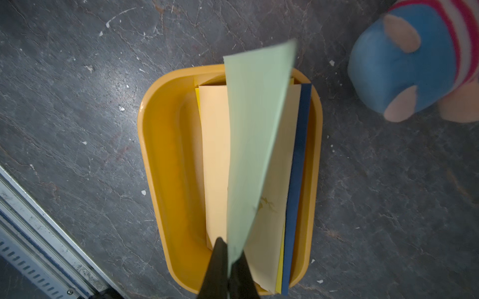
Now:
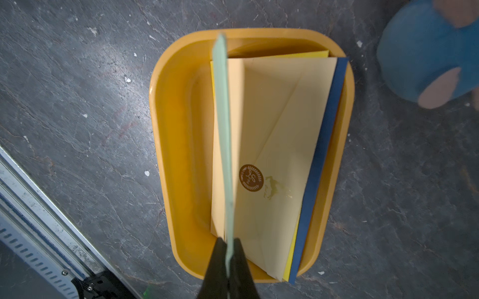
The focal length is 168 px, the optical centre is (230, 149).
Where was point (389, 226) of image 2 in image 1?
[382, 231]
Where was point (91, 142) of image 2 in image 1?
[91, 166]
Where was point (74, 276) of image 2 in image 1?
[79, 295]
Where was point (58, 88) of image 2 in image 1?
[59, 119]
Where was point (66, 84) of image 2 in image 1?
[66, 116]
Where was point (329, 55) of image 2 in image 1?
[295, 82]
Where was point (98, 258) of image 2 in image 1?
[102, 276]
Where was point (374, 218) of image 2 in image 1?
[367, 224]
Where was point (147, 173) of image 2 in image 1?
[143, 192]
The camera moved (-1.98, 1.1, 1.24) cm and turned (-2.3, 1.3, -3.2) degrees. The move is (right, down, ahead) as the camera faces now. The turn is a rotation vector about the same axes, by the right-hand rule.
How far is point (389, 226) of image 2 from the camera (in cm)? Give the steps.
In image 1: (382, 231)
Lens distortion: small, but non-square pixels can throw off triangulation
Estimated depth ≈ 25.3 cm
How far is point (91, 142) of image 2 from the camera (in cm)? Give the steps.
In image 1: (91, 166)
Lens distortion: small
With the camera's turn undone = (91, 166) rotated by (2.3, -1.3, 3.2) degrees = (84, 151)
Shift in y = 151 − 142 = 9 px, too small to triangulate
Estimated depth ≈ 21.7 cm
